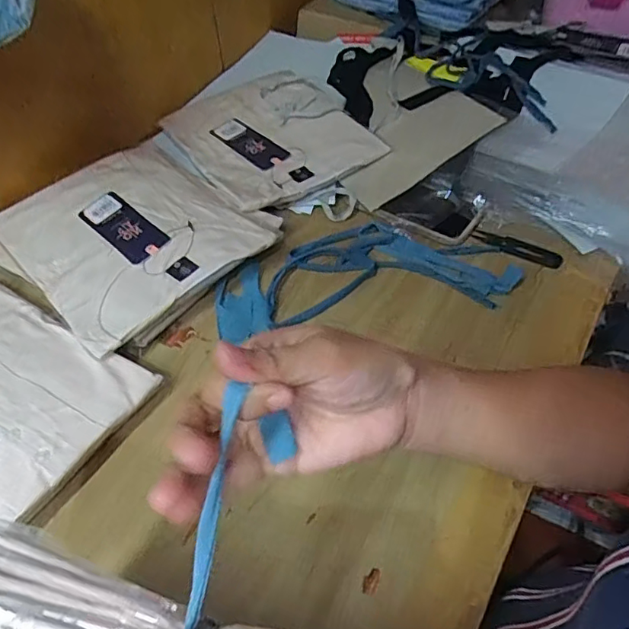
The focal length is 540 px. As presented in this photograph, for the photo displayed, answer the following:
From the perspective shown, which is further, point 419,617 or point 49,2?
point 49,2

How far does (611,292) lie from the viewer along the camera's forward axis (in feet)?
1.818

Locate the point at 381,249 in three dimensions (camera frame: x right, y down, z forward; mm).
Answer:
(76, -73, 601)

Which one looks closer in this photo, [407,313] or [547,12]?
[407,313]

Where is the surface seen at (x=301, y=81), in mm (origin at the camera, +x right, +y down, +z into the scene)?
(-18, -333, 764)

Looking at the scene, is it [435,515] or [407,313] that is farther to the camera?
[407,313]

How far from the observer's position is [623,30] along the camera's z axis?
774mm

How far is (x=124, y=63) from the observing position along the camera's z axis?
0.697 metres

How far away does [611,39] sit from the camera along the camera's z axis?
76.3 cm

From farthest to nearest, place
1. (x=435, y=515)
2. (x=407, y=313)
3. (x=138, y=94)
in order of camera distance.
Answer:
(x=138, y=94), (x=407, y=313), (x=435, y=515)

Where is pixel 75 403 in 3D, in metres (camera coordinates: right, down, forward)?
(-0.199, 0.074, 0.451)

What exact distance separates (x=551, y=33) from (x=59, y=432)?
0.816 metres

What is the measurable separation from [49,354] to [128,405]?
0.330ft

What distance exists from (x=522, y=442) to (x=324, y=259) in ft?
1.138

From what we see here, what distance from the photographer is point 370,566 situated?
1.295 ft

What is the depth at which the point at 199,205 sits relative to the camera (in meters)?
0.589

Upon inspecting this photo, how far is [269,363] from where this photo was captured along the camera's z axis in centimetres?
21.6

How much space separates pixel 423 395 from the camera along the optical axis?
265 mm

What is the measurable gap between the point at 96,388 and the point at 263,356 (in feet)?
0.987

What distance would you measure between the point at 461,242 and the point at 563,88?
11.01 inches

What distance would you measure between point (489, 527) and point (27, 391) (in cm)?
39.4

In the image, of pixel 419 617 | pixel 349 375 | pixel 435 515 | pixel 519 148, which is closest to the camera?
pixel 349 375

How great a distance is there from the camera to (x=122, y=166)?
0.630 metres
